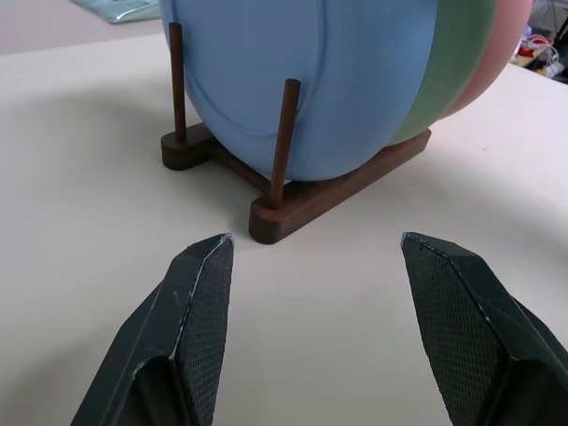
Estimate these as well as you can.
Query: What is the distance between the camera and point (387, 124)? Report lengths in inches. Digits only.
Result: 7.3
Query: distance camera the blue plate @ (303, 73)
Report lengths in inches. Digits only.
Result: 6.8
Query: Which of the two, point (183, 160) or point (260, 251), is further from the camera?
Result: point (183, 160)
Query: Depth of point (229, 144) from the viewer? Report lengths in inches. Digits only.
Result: 9.6
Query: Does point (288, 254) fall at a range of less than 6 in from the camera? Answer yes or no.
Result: no
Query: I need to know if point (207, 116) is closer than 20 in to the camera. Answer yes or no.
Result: yes
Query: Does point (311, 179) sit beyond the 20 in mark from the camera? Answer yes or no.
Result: no
